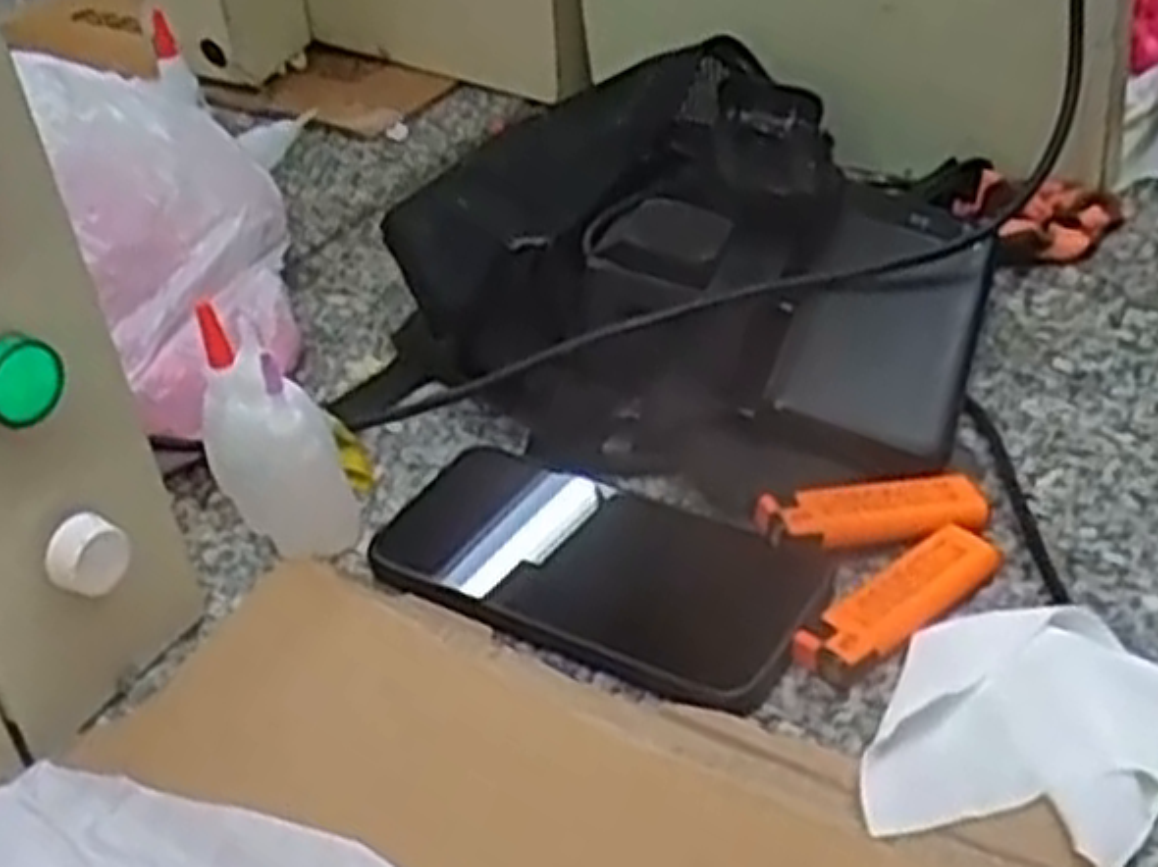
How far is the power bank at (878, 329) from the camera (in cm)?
59.7
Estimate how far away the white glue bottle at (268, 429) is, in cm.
57.7
